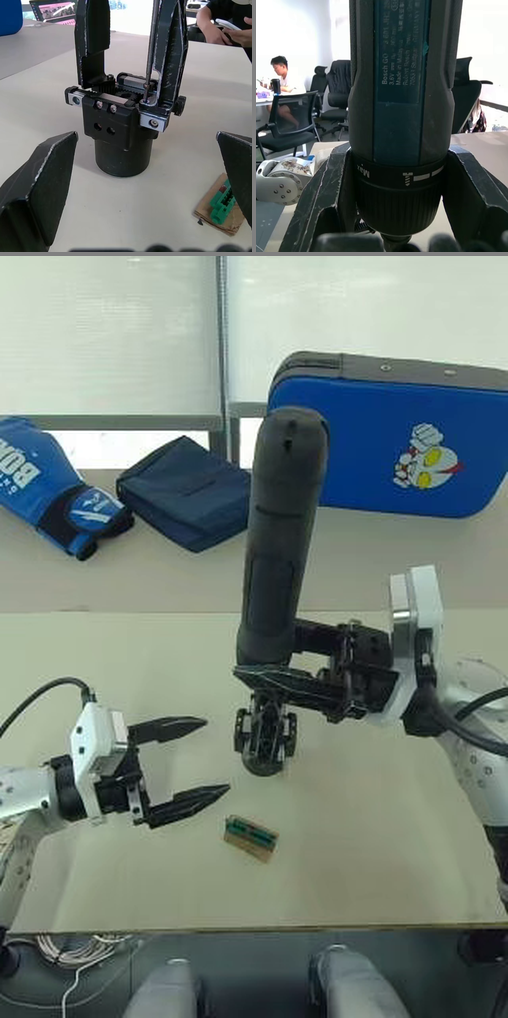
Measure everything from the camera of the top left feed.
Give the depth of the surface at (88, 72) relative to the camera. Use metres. 0.146 metres
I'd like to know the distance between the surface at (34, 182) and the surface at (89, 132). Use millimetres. 81 millimetres
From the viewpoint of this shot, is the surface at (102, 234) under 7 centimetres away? No
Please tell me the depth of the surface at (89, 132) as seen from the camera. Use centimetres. 14.1 centimetres
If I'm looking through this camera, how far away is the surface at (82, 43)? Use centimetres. 13.0 centimetres
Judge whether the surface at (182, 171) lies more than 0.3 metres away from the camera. No
